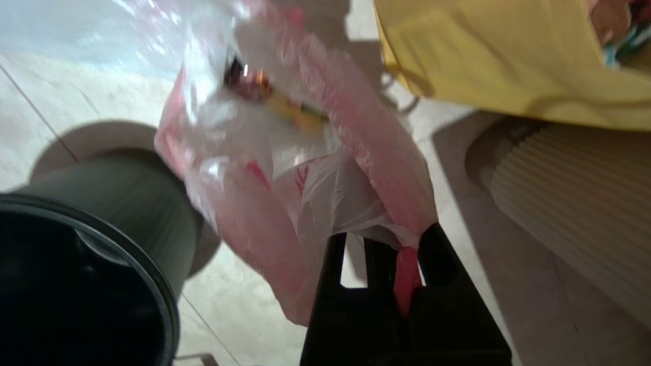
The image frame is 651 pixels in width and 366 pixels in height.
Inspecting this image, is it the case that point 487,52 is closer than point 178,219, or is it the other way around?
point 487,52

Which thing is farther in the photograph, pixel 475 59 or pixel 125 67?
pixel 125 67

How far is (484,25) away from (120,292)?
600mm

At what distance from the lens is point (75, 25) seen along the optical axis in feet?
1.641

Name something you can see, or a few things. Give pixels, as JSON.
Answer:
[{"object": "full trash bag", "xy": [321, 191]}]

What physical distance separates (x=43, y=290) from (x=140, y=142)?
0.235 metres

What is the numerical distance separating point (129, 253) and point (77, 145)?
0.311 metres

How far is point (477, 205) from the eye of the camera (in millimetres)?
679

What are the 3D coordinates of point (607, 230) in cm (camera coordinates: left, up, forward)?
(-26.2, -4.5, 34.4)

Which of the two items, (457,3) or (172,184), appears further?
(172,184)

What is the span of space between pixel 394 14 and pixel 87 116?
0.450 metres

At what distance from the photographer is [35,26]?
491mm

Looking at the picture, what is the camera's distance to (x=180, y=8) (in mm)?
490

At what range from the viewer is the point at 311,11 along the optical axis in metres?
0.548

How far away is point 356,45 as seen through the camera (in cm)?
57.1

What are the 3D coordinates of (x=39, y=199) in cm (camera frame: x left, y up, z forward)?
(24.3, -1.4, 34.0)

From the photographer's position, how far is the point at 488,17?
302mm

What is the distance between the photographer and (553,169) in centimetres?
43.9
